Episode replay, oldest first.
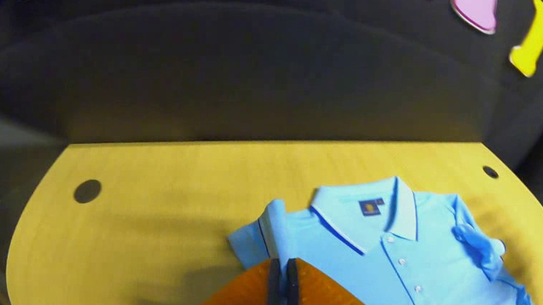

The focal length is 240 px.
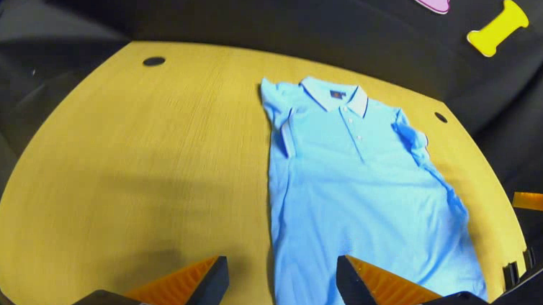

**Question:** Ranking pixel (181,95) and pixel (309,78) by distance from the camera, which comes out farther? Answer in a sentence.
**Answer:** Between pixel (309,78) and pixel (181,95), the one that lies farther from the camera is pixel (309,78).

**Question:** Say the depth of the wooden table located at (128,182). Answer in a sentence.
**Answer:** The range from the camera to the wooden table located at (128,182) is 24.1 centimeters.

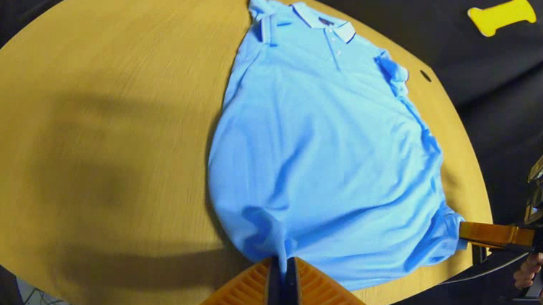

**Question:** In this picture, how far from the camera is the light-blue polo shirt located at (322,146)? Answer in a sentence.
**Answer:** The light-blue polo shirt located at (322,146) lies at roughly 23.9 centimeters from the camera.

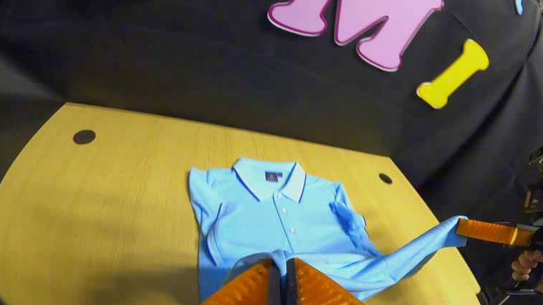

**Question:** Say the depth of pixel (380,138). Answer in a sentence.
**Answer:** The range from the camera to pixel (380,138) is 71.7 centimeters.

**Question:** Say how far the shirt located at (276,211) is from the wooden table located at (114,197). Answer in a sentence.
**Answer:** The wooden table located at (114,197) lies at a distance from the shirt located at (276,211) of about 29.7 centimeters.

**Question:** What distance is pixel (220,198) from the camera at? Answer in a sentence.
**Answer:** The camera sees pixel (220,198) at a depth of 40.3 centimeters.

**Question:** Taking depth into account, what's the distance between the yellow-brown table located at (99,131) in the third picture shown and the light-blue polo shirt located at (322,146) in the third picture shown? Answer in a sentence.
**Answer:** A straight line from the yellow-brown table located at (99,131) in the third picture shown to the light-blue polo shirt located at (322,146) in the third picture shown would be 21.5 centimeters long.

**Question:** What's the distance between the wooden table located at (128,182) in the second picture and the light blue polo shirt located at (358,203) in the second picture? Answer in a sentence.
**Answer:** Measured in 3D, the distance from the wooden table located at (128,182) in the second picture to the light blue polo shirt located at (358,203) in the second picture is 29.7 centimeters.

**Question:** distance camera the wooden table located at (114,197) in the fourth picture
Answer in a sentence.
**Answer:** The estimated depth of the wooden table located at (114,197) in the fourth picture from the camera is 32.0 centimeters.

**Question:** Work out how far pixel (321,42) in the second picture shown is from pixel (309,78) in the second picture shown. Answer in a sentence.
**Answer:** Pixel (321,42) in the second picture shown and pixel (309,78) in the second picture shown sit about 13.4 centimeters from each other.

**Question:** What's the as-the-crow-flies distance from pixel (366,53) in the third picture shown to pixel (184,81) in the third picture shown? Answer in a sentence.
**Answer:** distance from pixel (366,53) in the third picture shown to pixel (184,81) in the third picture shown is roughly 40.5 centimeters

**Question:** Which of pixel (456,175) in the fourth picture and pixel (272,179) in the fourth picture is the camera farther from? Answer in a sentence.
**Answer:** Looking at pixel (456,175) in the fourth picture and pixel (272,179) in the fourth picture, the one further back is pixel (456,175) in the fourth picture.

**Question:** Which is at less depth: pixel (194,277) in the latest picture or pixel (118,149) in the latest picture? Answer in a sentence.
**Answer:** Of pixel (194,277) in the latest picture and pixel (118,149) in the latest picture, the one in front from the camera's view is pixel (194,277) in the latest picture.

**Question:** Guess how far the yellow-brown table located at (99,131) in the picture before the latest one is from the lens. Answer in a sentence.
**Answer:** The yellow-brown table located at (99,131) in the picture before the latest one has a depth from the camera of 15.5 centimeters.

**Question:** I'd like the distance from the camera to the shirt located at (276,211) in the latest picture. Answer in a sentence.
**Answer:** The shirt located at (276,211) in the latest picture sits 42.6 centimeters from the camera.

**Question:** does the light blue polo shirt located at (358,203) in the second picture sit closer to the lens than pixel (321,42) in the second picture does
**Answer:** Yes

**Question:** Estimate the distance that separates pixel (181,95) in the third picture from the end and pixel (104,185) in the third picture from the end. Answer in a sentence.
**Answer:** Between pixel (181,95) in the third picture from the end and pixel (104,185) in the third picture from the end, the distance is 22.6 centimeters.

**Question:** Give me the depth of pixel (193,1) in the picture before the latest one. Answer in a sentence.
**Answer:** In camera coordinates, pixel (193,1) in the picture before the latest one has a depth of 30.2 centimeters.

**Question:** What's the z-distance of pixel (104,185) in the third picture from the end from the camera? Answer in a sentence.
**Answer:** Pixel (104,185) in the third picture from the end sits 22.7 centimeters from the camera.

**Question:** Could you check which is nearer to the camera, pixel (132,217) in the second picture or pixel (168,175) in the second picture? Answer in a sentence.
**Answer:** Between pixel (132,217) in the second picture and pixel (168,175) in the second picture, the one that comes first in depth is pixel (132,217) in the second picture.

